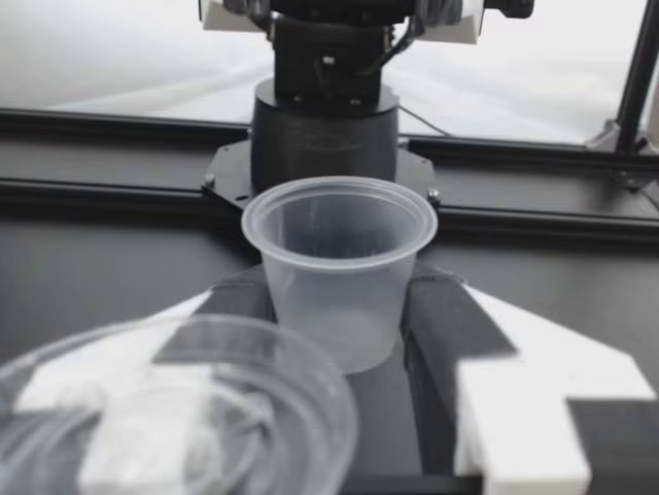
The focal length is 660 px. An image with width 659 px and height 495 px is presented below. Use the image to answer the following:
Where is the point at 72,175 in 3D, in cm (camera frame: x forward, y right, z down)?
(60.3, -25.5, -6.3)

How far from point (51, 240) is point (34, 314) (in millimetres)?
97

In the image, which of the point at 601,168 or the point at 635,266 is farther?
the point at 601,168

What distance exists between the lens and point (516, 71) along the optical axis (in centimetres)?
81.1

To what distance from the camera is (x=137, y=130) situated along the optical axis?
697 millimetres

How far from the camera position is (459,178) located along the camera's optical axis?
0.646 m

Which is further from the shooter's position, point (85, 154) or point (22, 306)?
point (85, 154)

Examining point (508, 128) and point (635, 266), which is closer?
point (635, 266)

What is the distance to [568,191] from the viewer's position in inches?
25.02

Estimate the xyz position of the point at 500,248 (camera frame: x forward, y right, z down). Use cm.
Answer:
(52.5, 12.0, 0.3)

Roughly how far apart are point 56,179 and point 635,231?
0.509 m

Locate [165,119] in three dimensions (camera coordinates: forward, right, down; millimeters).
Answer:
(710, -199, -135)

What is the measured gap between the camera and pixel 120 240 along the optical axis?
0.504 meters

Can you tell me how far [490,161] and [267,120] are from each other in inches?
10.81

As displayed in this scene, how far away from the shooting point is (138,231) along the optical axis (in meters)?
0.517

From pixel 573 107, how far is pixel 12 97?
683 millimetres

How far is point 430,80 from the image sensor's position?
864 millimetres

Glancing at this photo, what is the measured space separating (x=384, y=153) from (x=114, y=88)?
1.474ft

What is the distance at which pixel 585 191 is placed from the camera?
0.638 m

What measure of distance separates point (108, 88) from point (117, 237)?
0.385 m

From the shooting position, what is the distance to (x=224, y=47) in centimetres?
84.0
